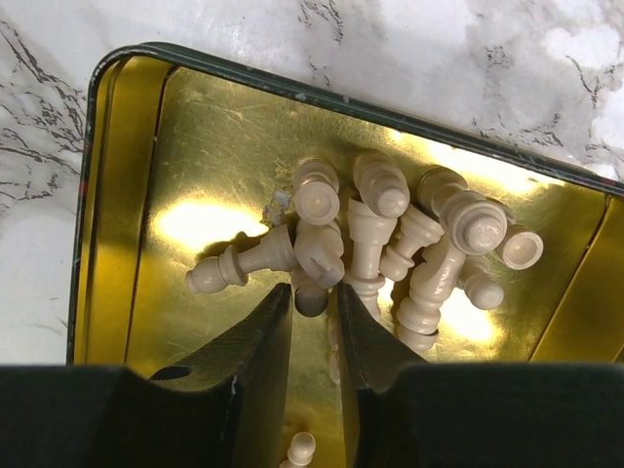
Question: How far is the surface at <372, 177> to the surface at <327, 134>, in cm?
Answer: About 3.0 cm.

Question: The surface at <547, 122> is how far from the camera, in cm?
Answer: About 15.0 cm.

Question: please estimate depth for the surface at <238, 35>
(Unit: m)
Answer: About 0.144 m.

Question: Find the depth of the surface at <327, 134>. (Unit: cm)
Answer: About 15.1 cm.

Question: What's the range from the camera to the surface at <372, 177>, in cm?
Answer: About 13.2 cm.

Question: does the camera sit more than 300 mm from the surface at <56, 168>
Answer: No.

